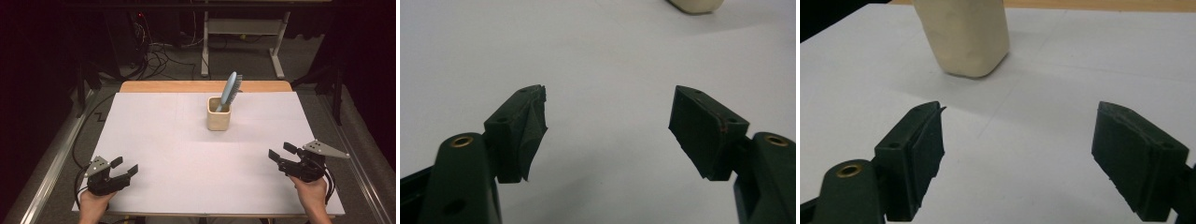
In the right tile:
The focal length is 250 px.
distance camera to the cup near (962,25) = 26.1 cm
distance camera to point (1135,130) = 7.7 cm
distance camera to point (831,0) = 91.9 cm
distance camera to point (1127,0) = 43.7 cm
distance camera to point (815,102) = 34.9 cm
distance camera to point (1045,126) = 24.0 cm
